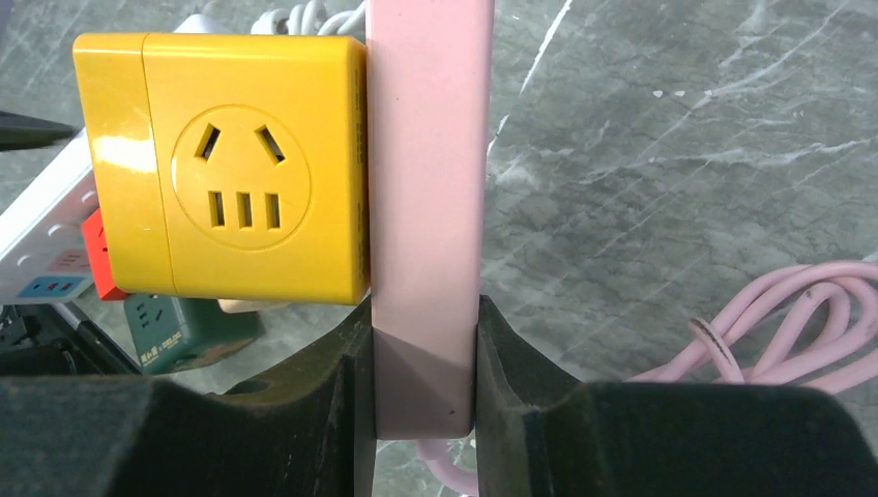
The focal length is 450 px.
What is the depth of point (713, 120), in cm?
23.1
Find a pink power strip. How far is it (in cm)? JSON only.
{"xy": [428, 36], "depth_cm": 9.4}
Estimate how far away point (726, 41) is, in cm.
22.9
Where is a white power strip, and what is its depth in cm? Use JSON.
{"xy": [44, 261], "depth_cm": 33.3}
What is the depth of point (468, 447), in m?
0.276
